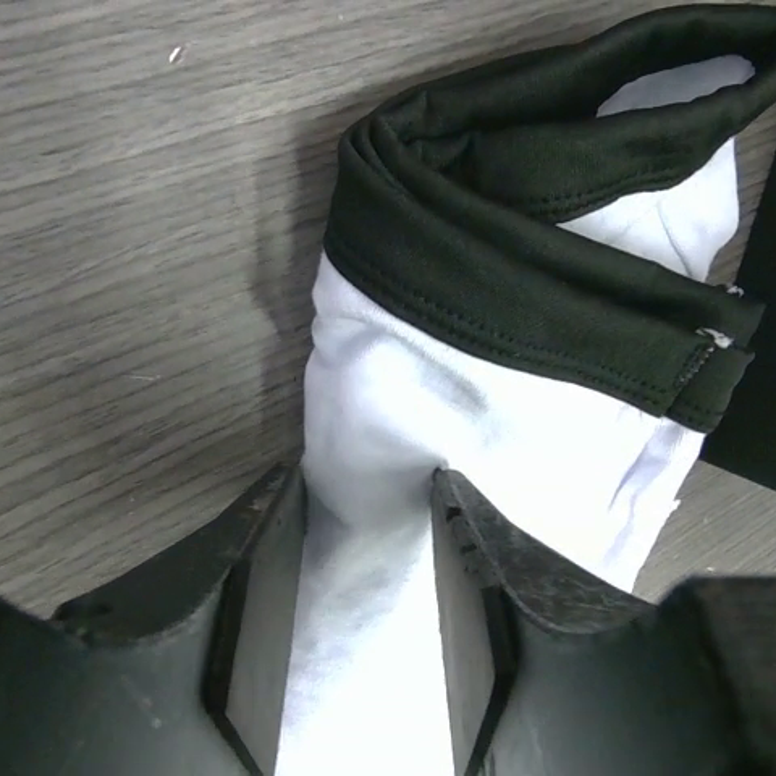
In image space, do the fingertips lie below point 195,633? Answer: No.
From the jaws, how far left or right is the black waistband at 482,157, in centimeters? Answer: Maybe 2.2cm to the right.
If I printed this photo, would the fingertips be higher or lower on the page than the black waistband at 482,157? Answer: The fingertips are lower in the photo.
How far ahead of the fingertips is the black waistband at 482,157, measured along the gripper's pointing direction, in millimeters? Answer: 31mm more.
